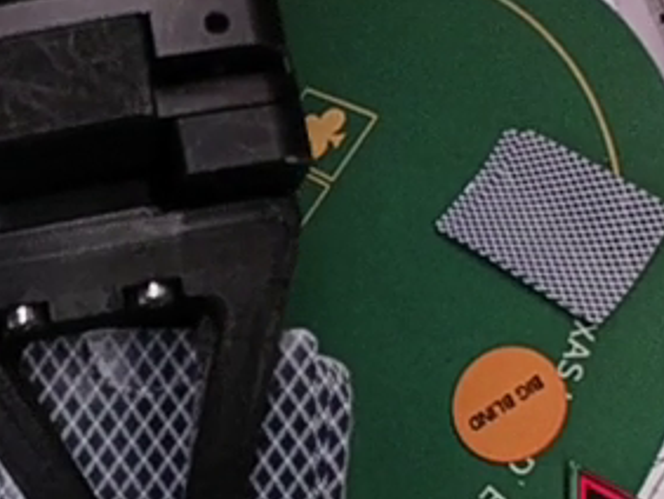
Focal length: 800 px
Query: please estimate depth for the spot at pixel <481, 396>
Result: 0.329 metres
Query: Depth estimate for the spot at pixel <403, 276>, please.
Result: 0.374 metres
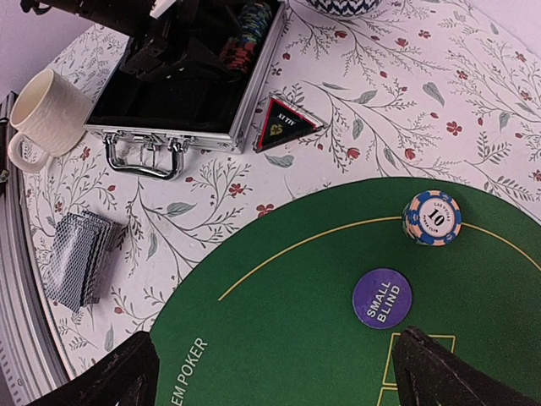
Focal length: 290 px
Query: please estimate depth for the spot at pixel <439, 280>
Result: 0.198 metres
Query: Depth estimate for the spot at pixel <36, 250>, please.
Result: 0.285 metres
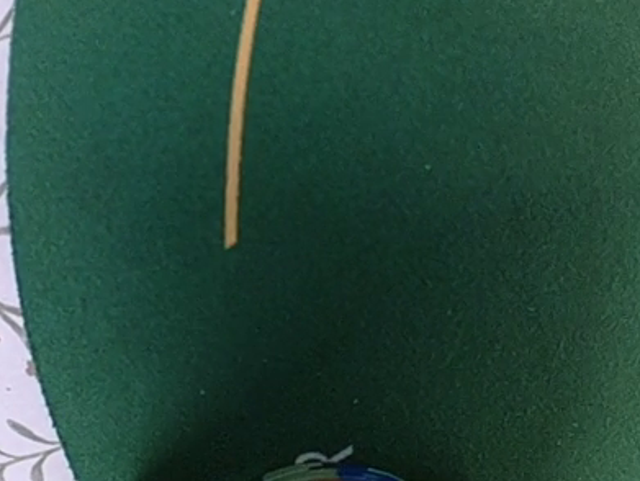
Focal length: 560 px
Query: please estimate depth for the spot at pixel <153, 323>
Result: 0.083 metres
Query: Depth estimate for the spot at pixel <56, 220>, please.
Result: 0.079 metres
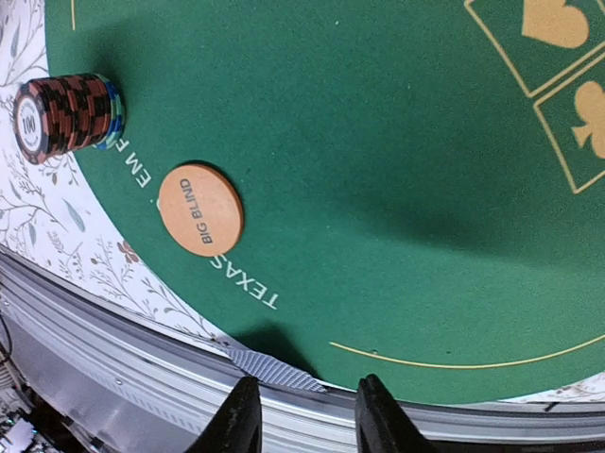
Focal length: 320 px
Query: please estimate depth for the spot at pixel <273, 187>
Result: 0.139 metres
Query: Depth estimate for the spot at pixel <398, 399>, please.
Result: 0.175 metres
